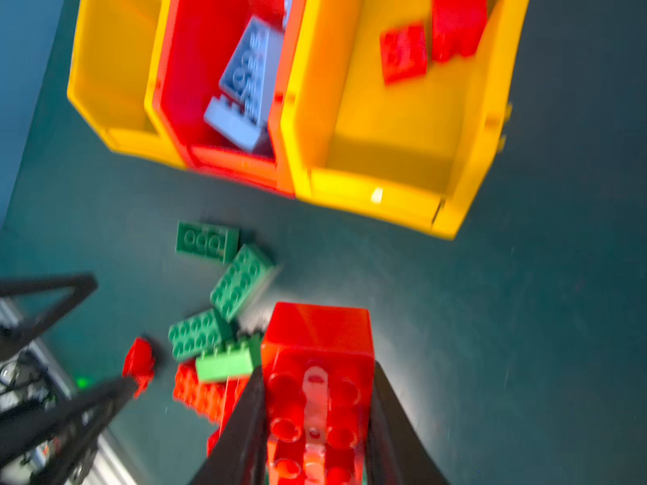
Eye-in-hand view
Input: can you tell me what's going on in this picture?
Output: a gripper is holding a red toy brick above a dark table, with more loose bricks nearby and yellow and red bins at the top.
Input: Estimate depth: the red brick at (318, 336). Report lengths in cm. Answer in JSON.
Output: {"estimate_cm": 7.7}
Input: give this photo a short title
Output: sorting colorful toy bricks into bins.
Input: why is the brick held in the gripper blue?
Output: the brick in the gripper is actually red, not blue.
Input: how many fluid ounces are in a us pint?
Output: 16 fluid ounces
